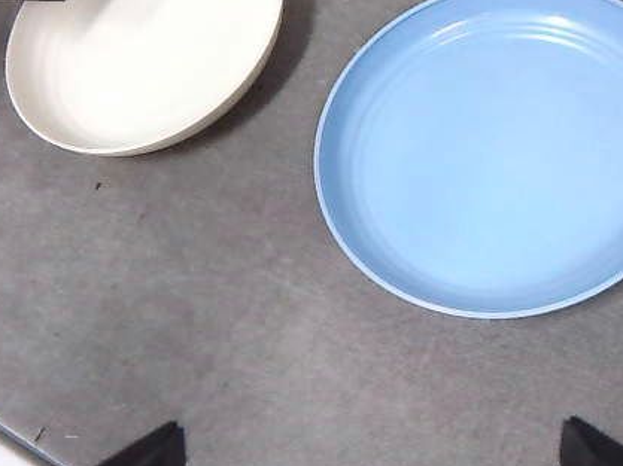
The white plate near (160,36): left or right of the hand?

Left.

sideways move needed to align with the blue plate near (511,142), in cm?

7.7 centimeters to the right.

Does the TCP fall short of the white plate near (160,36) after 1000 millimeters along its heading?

No.

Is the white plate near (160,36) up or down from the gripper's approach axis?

Up.

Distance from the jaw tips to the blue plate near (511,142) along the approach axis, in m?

Approx. 0.270 meters.

